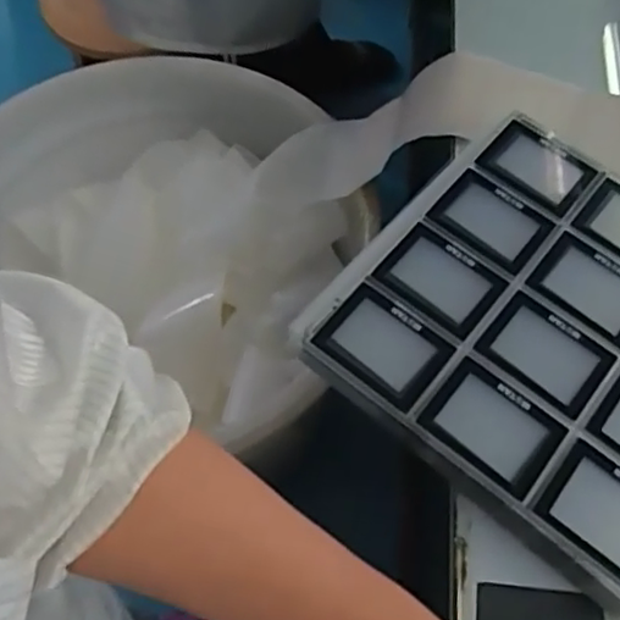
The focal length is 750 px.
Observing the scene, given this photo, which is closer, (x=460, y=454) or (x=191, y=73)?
(x=460, y=454)

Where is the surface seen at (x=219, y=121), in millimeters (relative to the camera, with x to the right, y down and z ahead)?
(-125, -263, 1040)

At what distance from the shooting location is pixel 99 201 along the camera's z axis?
42.75 inches

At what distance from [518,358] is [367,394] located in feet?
0.357

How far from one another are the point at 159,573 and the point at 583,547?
256 mm

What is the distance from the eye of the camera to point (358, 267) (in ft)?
1.806

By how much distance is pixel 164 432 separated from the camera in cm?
36.1

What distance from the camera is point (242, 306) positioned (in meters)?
0.990

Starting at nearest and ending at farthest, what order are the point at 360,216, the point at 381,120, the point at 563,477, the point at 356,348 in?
the point at 563,477 → the point at 356,348 → the point at 381,120 → the point at 360,216

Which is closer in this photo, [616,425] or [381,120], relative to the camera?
[616,425]

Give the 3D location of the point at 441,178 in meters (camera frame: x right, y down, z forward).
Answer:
(0.105, -0.105, 0.583)

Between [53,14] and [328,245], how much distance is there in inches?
24.72

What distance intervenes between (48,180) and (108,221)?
0.118 m

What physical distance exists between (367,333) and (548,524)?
6.84 inches

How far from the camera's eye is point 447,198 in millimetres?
581

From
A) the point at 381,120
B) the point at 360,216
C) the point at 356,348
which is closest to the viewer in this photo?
the point at 356,348

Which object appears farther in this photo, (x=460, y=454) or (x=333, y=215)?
(x=333, y=215)

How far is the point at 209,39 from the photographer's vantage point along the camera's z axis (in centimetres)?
109.3

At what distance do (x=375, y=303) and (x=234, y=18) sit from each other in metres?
0.682

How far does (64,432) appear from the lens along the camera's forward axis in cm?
30.4

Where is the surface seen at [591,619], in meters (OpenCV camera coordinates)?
(0.187, 0.205, 0.495)

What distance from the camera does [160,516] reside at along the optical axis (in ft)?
1.191

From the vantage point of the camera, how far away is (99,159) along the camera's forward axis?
3.622ft
